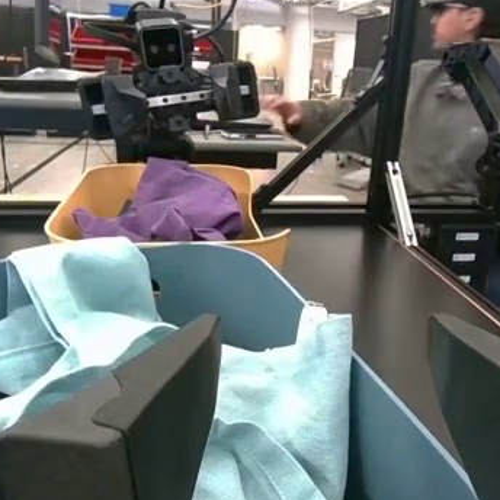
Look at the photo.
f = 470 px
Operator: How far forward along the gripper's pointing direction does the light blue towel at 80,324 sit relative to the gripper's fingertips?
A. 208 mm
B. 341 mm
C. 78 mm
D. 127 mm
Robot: D. 127 mm
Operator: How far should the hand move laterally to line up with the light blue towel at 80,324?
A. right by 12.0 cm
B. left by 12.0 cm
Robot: B. left by 12.0 cm
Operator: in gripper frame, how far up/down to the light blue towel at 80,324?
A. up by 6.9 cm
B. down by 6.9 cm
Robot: B. down by 6.9 cm
